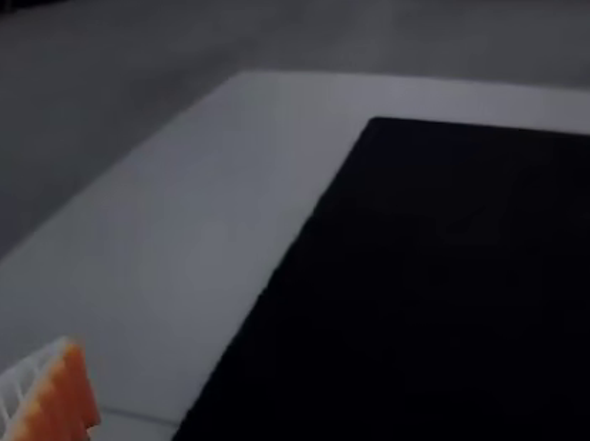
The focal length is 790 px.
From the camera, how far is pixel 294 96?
1059mm

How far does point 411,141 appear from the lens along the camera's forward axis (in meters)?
0.85

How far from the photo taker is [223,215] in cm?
71.9

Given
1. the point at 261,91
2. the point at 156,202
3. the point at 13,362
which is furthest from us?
the point at 261,91

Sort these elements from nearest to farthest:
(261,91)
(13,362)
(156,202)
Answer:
(13,362)
(156,202)
(261,91)

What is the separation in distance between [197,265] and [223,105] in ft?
1.45

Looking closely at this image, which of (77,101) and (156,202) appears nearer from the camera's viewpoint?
(156,202)

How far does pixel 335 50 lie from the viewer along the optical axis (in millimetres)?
4661

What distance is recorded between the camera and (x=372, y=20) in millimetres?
5411

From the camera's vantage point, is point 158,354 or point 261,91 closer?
point 158,354

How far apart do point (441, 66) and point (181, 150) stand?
3.64m

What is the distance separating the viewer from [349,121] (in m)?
0.95

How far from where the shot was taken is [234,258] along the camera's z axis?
2.107 feet

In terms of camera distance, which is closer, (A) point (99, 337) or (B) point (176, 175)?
(A) point (99, 337)

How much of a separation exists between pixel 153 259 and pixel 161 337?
121 mm

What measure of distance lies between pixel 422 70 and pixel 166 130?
11.393 ft

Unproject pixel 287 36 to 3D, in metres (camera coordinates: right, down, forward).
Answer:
(-0.069, -1.206, 5.041)

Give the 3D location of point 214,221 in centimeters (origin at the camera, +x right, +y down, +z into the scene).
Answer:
(-7.3, 0.1, 70.7)

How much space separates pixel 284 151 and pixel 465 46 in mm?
4123

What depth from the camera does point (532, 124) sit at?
0.92 meters

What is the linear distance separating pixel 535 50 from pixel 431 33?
746 millimetres

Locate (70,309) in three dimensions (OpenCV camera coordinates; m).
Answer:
(-0.176, 0.067, 0.578)

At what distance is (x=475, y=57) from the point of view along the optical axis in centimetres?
449.7
